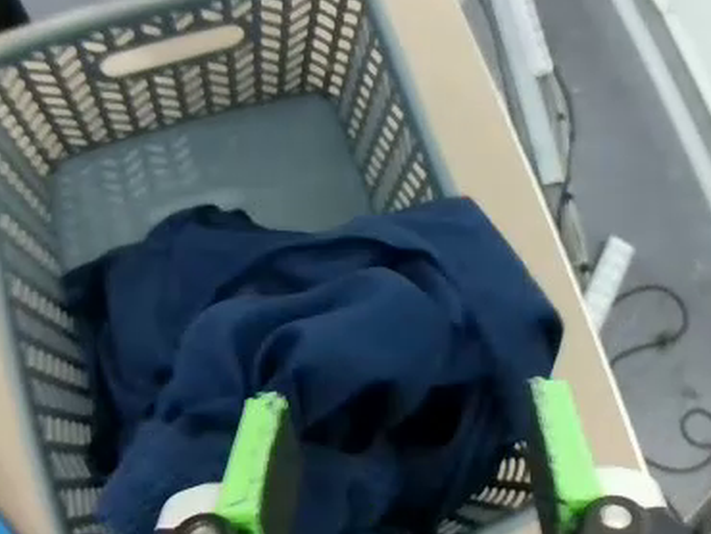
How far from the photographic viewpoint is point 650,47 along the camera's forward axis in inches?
63.68

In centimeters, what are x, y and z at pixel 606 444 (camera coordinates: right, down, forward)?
(16.3, 11.7, 42.7)

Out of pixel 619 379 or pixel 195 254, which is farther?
pixel 619 379

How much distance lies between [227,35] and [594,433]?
0.340m

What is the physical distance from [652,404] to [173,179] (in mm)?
1236

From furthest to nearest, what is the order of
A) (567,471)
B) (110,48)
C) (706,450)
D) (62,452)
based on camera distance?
(706,450)
(110,48)
(62,452)
(567,471)

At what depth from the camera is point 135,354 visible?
1.136 feet

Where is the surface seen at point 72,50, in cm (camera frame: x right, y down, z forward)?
(-15.6, -11.6, 34.7)

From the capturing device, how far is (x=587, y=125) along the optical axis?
1546 millimetres

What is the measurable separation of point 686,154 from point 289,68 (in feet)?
4.644

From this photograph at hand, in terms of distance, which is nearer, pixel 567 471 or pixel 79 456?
pixel 567 471

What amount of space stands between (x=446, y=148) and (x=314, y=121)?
0.093 meters

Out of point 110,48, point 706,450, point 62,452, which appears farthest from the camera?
point 706,450

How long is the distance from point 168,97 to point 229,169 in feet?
0.206

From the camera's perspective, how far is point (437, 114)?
481mm

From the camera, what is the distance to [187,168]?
44.5 cm

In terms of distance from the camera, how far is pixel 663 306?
143.4 centimetres

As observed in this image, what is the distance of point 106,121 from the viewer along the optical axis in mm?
419

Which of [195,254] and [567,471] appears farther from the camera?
[195,254]

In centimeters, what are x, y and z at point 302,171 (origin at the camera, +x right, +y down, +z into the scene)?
(-3.5, -6.2, 45.2)

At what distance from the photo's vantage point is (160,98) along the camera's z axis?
0.418m

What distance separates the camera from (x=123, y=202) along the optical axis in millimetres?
435

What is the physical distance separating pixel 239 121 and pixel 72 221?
0.128m
